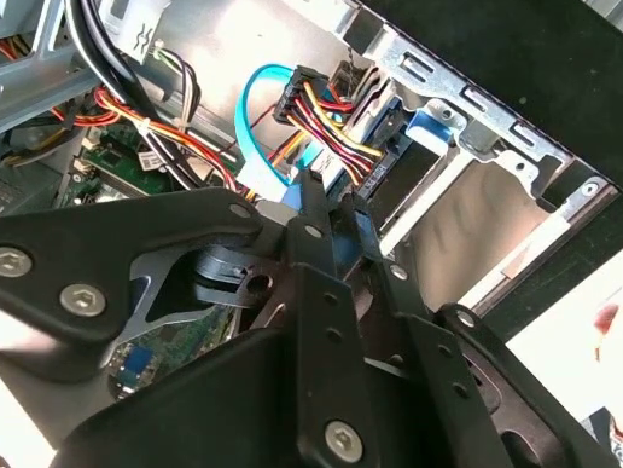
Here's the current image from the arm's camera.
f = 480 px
Okay, how far behind the surface at (553,417) does the surface at (517,241) sit? Round it.
13 centimetres

the depth at the surface at (151,362)? Round it.
46 centimetres

Depth estimate for the surface at (559,140), please. Round it.
16 centimetres

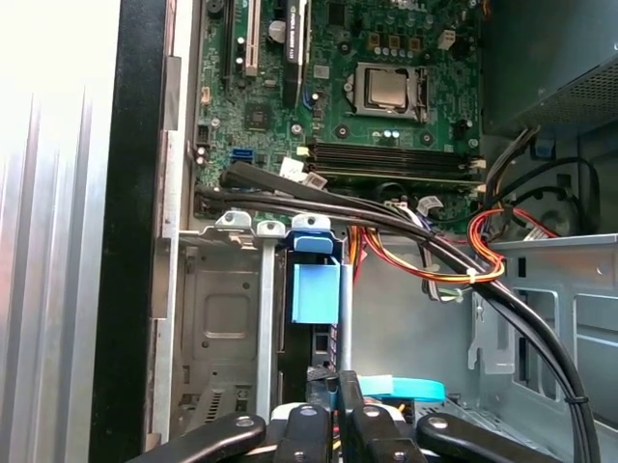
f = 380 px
the depth at the surface at (106,99)? Round it.
32 centimetres

Depth estimate for the surface at (462,243), please. Round it.
32 centimetres

